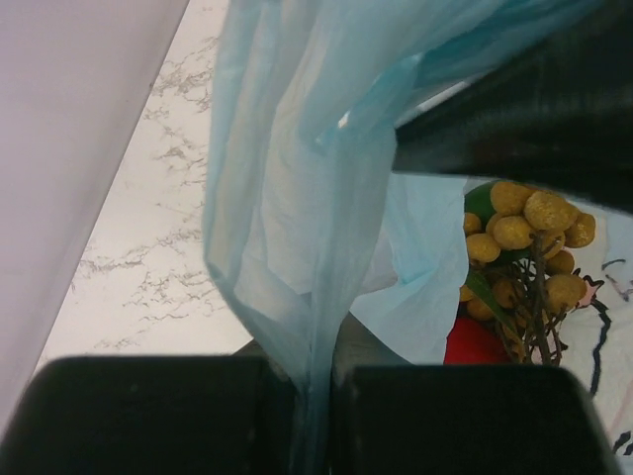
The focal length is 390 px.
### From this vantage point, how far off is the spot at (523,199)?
Approx. 257 millimetres

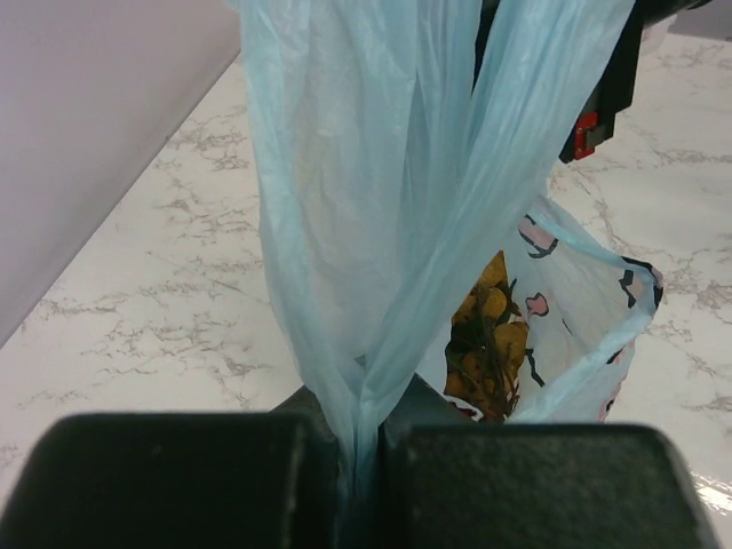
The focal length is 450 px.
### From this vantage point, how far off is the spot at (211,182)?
Approx. 560 millimetres

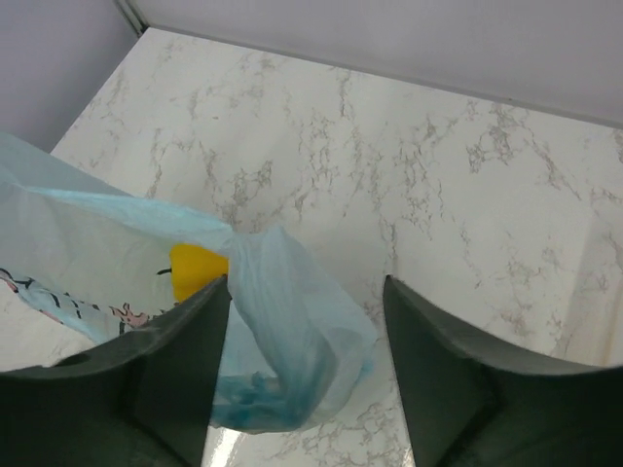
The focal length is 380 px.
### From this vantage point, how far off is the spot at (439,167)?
Approx. 569 millimetres

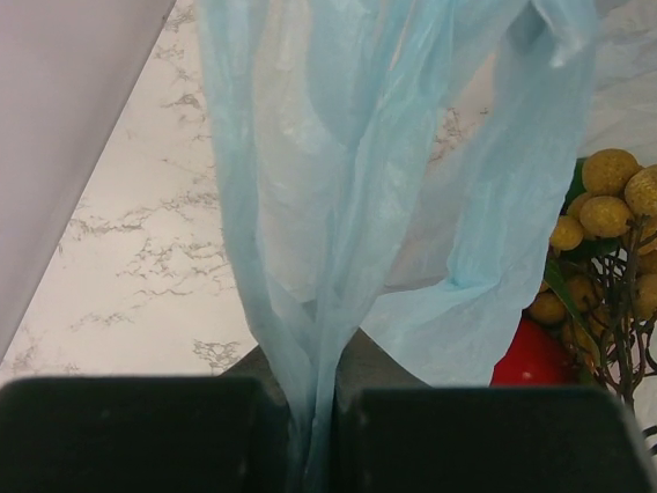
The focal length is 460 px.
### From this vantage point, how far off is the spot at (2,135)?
Approx. 435 millimetres

